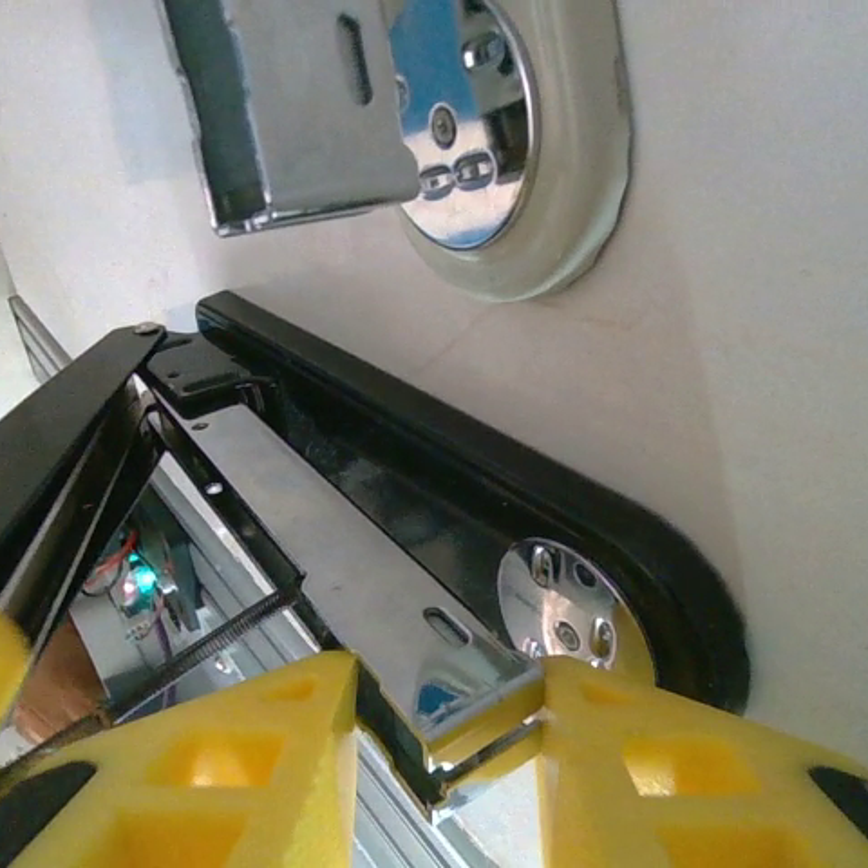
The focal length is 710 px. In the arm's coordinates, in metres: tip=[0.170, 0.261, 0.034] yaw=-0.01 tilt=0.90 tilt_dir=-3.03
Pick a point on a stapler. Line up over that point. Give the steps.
Stapler: at (462, 467)
Going straight down, the gripper lands at: (521, 641)
Offset right in the picture ≈ -0.014 m
Offset up in the picture ≈ 0.022 m
Picture right, in the arm's axes = (cos(yaw), sin(yaw)) = (cos(-0.01), sin(-0.01)) = (1.000, -0.010)
Picture up, in the arm's axes = (-sin(yaw), cos(yaw)) = (0.010, 1.000)
Move = offset right × picture right + offset up × picture up = -0.014 × (1.000, -0.010) + 0.022 × (0.010, 1.000) = (-0.014, 0.022) m
New position = tip + move = (0.170, 0.261) + (-0.014, 0.022) = (0.156, 0.283) m
Length of the move = √((-0.014)² + 0.022²) = 0.026 m
Lined up already (within 0.02 m)? 0.026 ≥ 0.02, so no
